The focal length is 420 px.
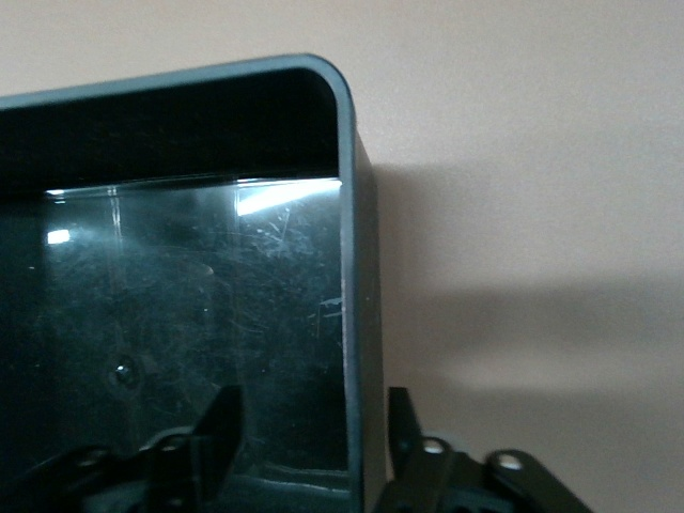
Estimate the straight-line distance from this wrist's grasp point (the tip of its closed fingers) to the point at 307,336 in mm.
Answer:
60

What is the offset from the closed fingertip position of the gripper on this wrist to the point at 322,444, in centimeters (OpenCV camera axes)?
(-0.1, 4.0, 5.6)

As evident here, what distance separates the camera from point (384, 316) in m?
0.210

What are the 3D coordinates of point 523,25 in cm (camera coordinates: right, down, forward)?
(8.2, -10.7, 18.8)

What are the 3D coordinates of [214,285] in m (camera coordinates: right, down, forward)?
(-0.073, 0.016, 0.232)

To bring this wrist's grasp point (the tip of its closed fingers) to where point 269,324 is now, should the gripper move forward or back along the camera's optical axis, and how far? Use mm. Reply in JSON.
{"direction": "forward", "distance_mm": 61}

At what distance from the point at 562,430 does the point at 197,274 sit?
0.202m

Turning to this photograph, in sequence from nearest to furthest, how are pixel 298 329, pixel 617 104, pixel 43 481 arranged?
pixel 43 481 → pixel 617 104 → pixel 298 329

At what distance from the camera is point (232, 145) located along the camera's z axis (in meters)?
0.176

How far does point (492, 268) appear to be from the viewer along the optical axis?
196mm

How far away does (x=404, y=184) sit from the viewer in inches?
8.07

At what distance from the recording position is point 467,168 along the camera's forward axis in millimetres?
197

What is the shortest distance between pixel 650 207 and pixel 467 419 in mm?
125

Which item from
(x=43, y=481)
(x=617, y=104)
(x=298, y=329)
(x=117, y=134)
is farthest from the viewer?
(x=298, y=329)

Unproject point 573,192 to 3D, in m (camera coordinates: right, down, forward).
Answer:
(0.103, -0.029, 0.184)

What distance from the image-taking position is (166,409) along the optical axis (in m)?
0.243

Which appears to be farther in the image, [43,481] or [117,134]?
[117,134]

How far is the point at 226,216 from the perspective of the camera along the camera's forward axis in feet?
0.749

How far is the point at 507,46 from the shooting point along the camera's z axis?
19.1 cm

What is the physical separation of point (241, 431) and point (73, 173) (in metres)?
0.164

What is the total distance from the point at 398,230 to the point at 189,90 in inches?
4.70

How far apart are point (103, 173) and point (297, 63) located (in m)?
0.165

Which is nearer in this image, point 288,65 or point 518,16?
point 288,65

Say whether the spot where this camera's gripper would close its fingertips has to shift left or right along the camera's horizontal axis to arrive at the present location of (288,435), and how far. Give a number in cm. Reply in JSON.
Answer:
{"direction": "left", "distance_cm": 2.0}

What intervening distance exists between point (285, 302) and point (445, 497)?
0.142 meters

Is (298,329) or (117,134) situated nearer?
(117,134)

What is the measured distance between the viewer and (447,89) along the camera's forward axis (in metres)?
0.198
